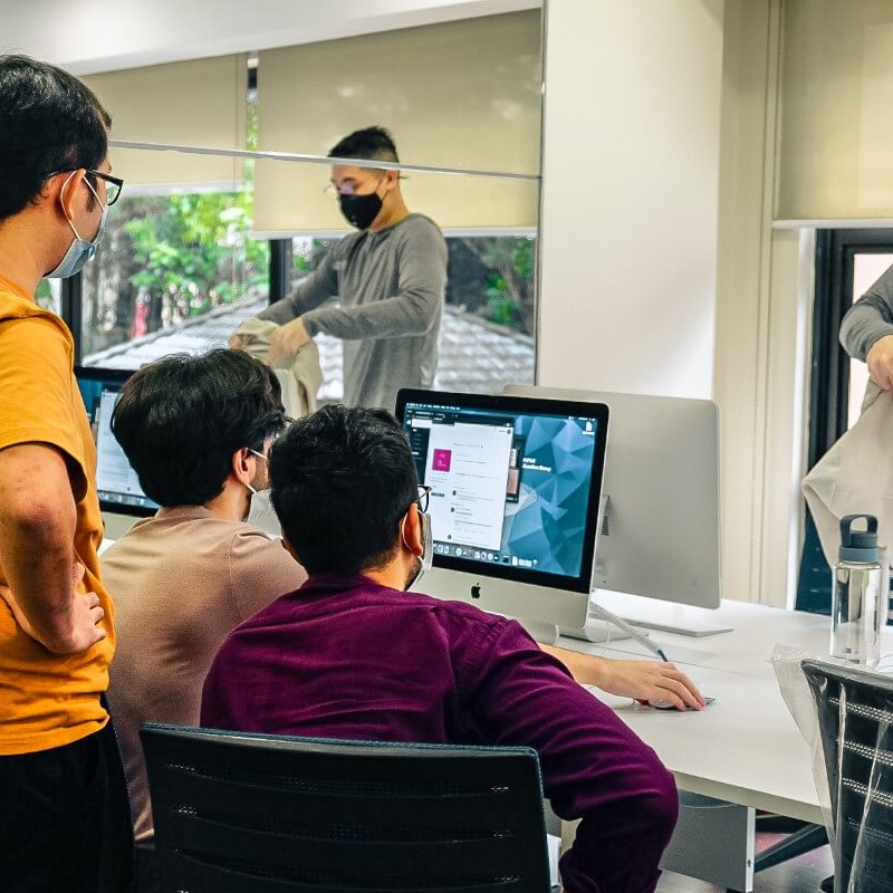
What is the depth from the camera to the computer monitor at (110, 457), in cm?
309.4
